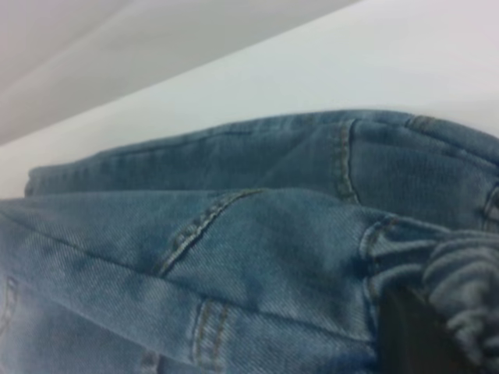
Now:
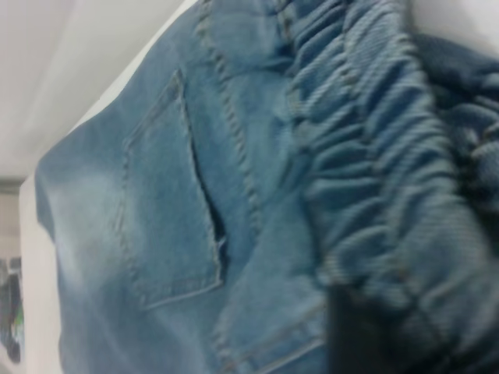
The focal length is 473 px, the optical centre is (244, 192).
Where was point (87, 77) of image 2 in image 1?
[65, 92]
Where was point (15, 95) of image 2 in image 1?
out of view
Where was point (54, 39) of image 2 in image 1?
[57, 50]
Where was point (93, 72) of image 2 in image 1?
[75, 89]
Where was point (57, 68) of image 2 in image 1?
[40, 76]
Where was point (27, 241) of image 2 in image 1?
out of view
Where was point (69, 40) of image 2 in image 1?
[70, 55]
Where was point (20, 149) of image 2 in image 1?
out of view
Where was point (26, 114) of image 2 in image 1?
out of view
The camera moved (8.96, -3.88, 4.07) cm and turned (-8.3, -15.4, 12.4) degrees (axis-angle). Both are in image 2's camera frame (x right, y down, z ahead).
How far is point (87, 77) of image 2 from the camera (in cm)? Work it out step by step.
In image 1: (65, 92)
Lens distortion: small
With the camera's turn undone = (65, 92) rotated by (8.3, 15.4, -12.4) degrees = (172, 54)
Disparity in x = 172 − 87 = 85 px
Pixels from centre = 172 − 244 = -72 px
Depth = (focal length × move right − pixels from centre × move ahead) ÷ disparity = (473 × 8.96 − (-72) × 4.07) ÷ 85 = (4238.08 − (-293.04)) ÷ 85 = 4531.12 ÷ 85 = 53.3 cm
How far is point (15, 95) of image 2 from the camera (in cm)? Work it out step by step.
In image 1: out of view, so can't triangulate
Depth by eye ≈ 57.1 cm
